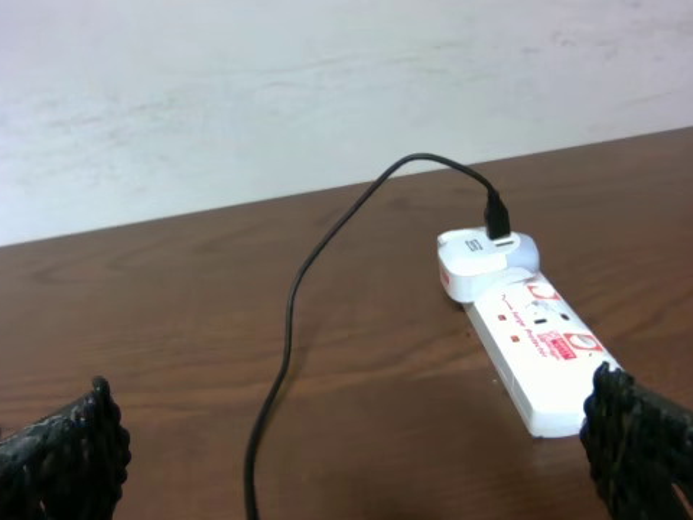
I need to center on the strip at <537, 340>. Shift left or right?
right

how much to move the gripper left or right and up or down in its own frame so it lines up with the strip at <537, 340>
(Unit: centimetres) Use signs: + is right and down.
(12.3, 10.0)

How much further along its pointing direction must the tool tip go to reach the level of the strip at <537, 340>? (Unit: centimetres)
17.9

